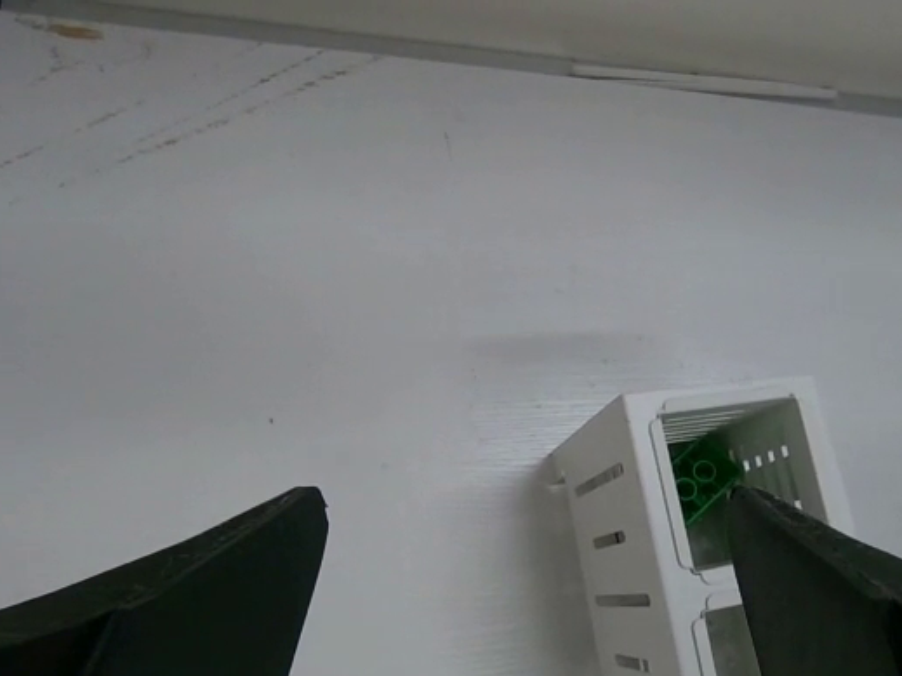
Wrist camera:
After spinning the image a half circle, would the white box at 709,593 lie right or left of centre?
Left.
For the part of the white box at 709,593 to be deleted by the crop, which half of the frame should be trimmed off, left or right?
Right.
